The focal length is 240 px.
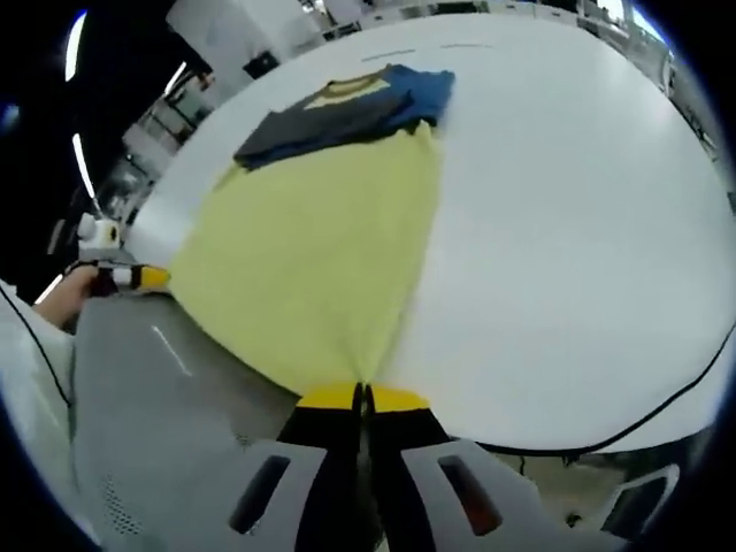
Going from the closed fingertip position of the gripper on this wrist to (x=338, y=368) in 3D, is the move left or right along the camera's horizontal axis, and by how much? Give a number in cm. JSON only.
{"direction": "left", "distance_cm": 2.6}

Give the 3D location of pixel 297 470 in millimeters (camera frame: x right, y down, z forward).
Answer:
(-18, 52, 49)

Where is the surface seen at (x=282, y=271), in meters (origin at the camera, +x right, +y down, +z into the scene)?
(-0.064, -0.004, 0.185)

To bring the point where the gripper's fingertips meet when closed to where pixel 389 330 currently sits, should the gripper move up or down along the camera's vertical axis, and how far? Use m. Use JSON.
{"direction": "up", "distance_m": 0.026}

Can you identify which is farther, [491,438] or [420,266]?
[420,266]

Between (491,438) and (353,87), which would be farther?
(353,87)

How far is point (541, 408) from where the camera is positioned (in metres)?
0.087

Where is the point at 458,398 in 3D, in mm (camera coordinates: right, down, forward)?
(49, 63, 110)

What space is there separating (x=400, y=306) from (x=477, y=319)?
4.5 cm

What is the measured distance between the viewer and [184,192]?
505mm

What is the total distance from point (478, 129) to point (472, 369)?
19.7 cm

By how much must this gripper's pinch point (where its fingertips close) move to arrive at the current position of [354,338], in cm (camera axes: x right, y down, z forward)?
(-1.7, -2.0, 1.0)

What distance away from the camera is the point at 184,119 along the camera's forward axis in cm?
341.5

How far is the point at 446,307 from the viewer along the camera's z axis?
0.132 meters

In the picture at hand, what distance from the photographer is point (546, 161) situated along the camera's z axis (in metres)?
0.134

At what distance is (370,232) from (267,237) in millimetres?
106

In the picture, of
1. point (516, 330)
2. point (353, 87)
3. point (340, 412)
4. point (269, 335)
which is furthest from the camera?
point (353, 87)

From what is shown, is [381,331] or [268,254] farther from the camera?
[268,254]

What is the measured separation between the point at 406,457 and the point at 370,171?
0.638 feet

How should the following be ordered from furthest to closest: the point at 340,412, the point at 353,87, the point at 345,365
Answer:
the point at 353,87 → the point at 345,365 → the point at 340,412

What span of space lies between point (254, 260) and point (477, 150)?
8.52 inches

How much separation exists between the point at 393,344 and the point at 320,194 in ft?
0.462

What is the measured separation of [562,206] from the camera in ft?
0.390

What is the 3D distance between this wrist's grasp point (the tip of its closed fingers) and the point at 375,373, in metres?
0.006

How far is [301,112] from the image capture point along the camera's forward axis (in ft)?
1.096

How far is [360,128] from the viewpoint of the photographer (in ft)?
0.734

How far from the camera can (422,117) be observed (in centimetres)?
19.1
